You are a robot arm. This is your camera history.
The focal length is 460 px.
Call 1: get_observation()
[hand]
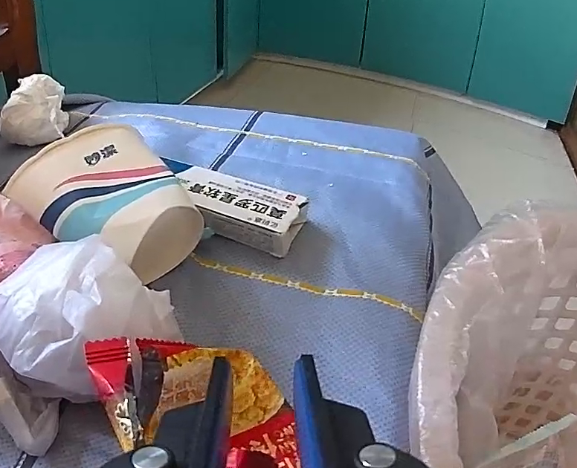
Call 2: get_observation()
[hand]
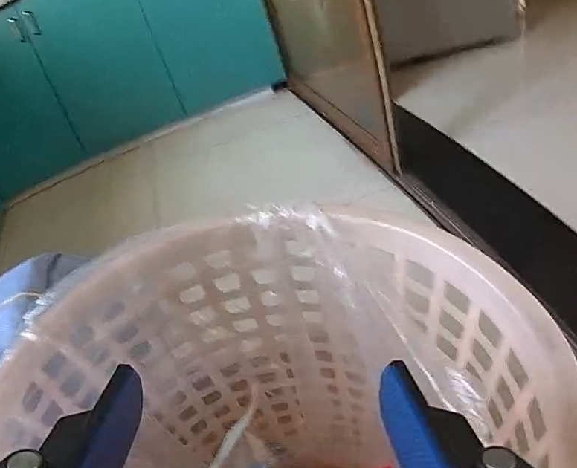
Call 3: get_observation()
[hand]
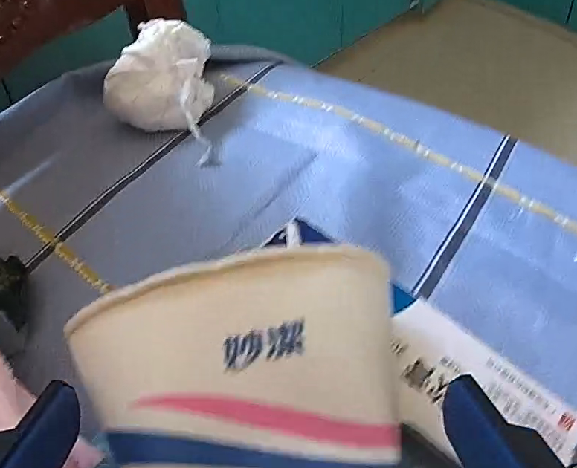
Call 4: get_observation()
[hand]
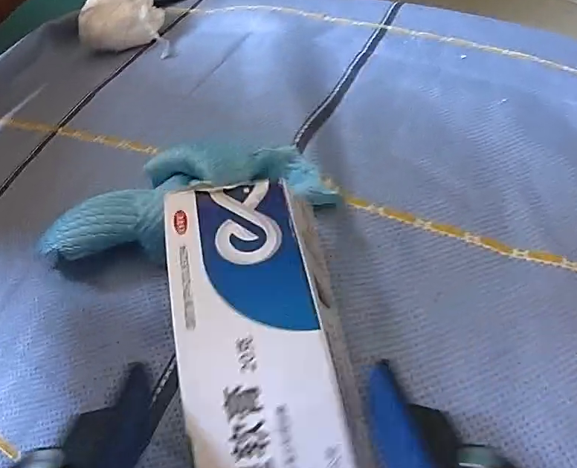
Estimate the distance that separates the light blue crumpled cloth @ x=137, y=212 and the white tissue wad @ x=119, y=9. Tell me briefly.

Straight line: 211 millimetres.

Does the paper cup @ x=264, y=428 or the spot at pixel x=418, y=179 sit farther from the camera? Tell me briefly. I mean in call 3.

I think the spot at pixel x=418, y=179.

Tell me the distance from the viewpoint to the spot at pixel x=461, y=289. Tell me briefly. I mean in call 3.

About 181 millimetres from the camera.

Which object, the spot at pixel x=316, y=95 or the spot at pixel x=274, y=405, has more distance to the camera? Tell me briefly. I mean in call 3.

Looks like the spot at pixel x=316, y=95.

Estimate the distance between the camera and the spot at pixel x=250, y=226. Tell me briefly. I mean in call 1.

Maybe 251 millimetres.

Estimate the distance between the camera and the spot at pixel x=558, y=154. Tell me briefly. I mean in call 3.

I'd estimate 903 millimetres.

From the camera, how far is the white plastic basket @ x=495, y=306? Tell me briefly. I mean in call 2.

The white plastic basket @ x=495, y=306 sits about 185 millimetres away.

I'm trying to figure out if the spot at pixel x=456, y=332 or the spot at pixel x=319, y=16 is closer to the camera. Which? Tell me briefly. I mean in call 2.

The spot at pixel x=456, y=332 is closer.

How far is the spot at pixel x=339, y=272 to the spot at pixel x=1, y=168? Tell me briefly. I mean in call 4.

Around 224 millimetres, point to point.

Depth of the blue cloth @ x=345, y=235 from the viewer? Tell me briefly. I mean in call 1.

Roughly 279 millimetres from the viewpoint.

